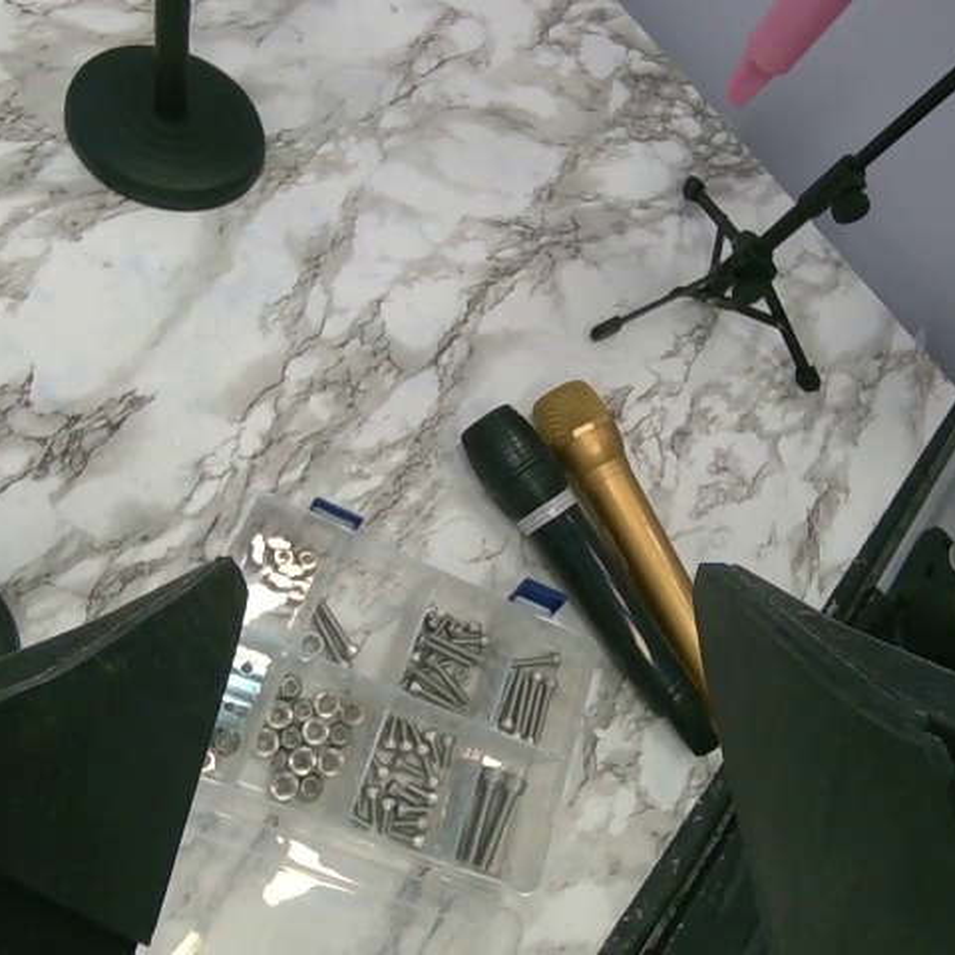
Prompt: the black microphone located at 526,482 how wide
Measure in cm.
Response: Something like 3.5 cm.

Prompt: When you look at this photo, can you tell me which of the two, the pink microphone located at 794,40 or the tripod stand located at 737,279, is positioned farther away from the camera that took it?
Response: The tripod stand sits farther back.

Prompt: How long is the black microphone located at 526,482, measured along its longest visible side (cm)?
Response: I'd put the black microphone located at 526,482 at 23.2 cm.

